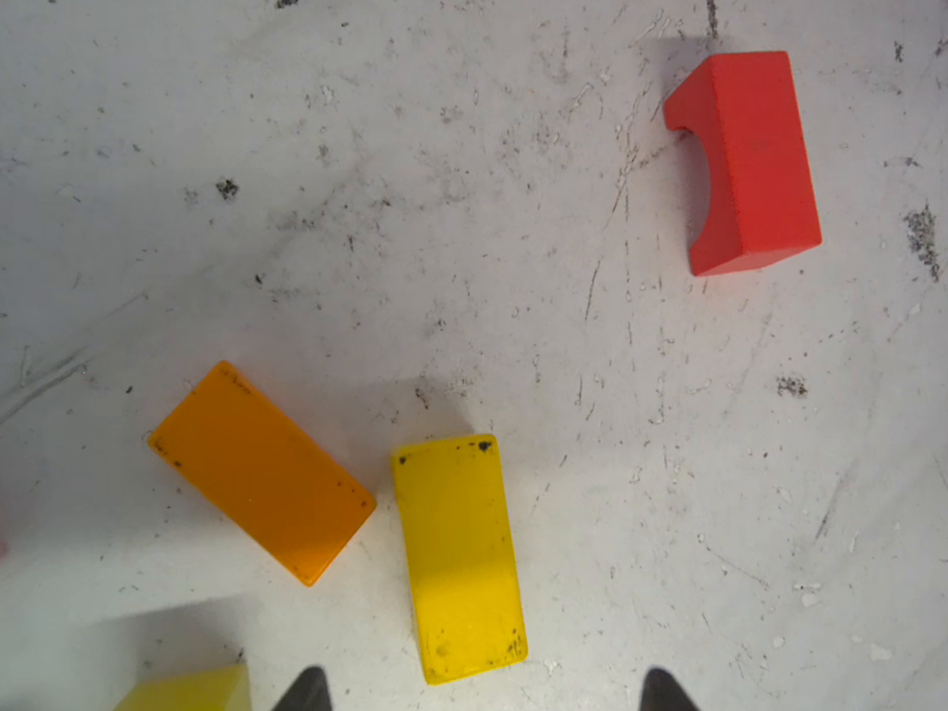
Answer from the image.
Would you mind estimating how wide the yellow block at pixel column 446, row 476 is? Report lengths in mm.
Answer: 28 millimeters
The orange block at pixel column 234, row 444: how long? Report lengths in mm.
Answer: 57 millimeters
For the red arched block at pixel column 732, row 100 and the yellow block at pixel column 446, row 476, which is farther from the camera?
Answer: the red arched block
